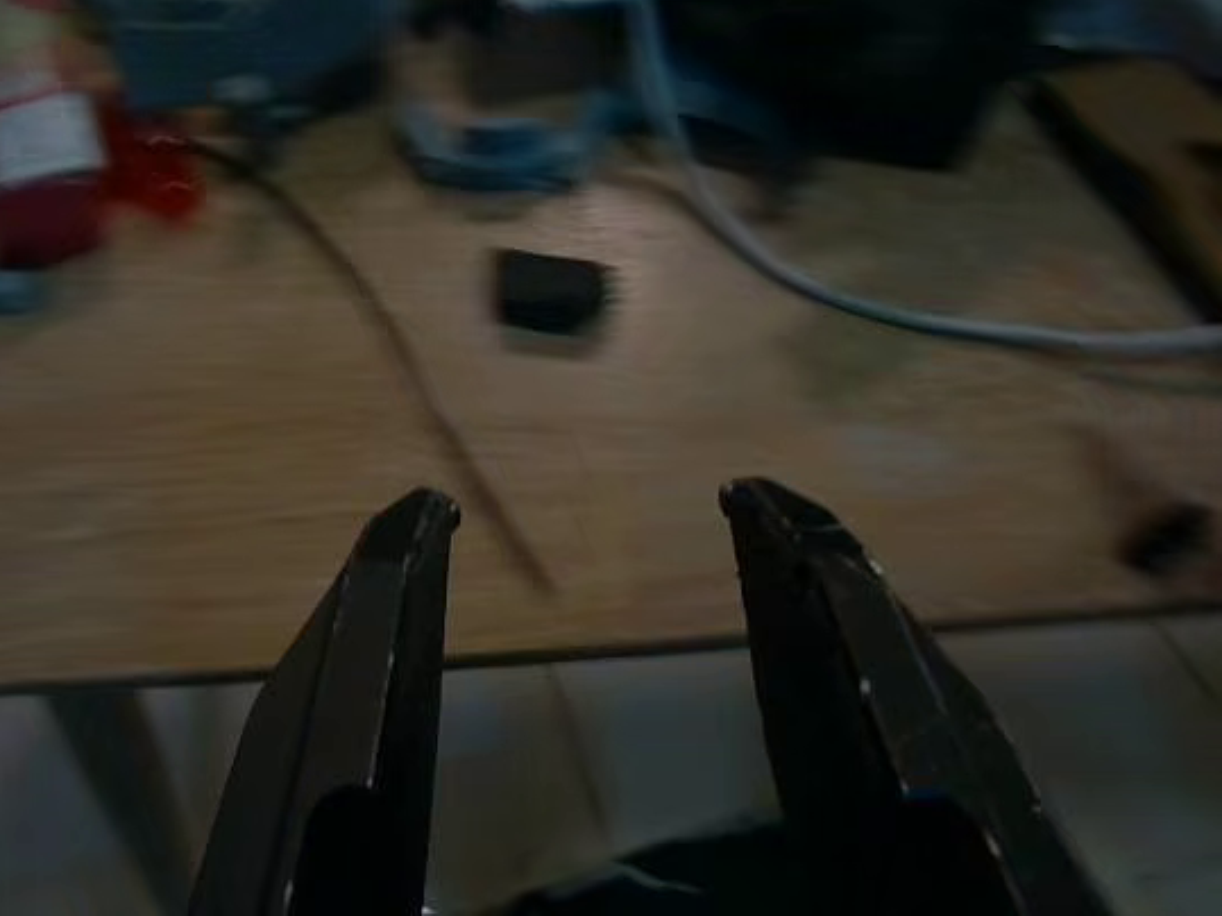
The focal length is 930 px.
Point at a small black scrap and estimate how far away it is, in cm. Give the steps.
Pixel: (549, 291)
Edges: (490, 285), (609, 304)
Span in the image = sqrt((609 - 490)^2 + (304 - 285)^2) = 121 px
Physical span ≈ 3.1 cm
Distance from the camera = focal length * physical span / span in the image = 930 * 3.1 / 121 = 23.8 cm
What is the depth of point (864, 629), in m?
0.080
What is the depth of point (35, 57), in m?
0.290
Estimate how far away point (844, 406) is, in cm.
22.2
